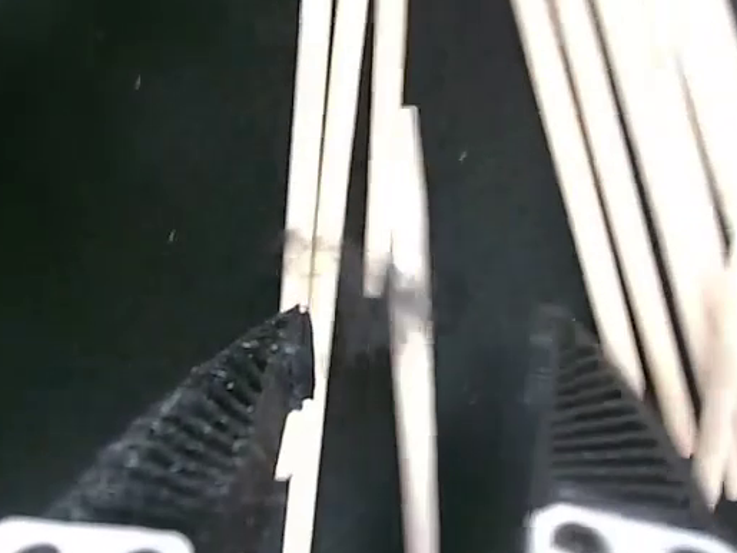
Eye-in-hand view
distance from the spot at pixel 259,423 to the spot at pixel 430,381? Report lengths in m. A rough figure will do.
around 0.05 m
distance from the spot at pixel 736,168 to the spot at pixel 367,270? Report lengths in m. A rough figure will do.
around 0.08 m
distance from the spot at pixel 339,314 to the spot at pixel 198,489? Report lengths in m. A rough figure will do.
around 0.06 m
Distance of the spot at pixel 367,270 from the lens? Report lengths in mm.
around 141 mm
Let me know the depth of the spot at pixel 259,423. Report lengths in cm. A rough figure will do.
around 10 cm
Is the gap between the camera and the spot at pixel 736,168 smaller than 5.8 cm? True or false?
false
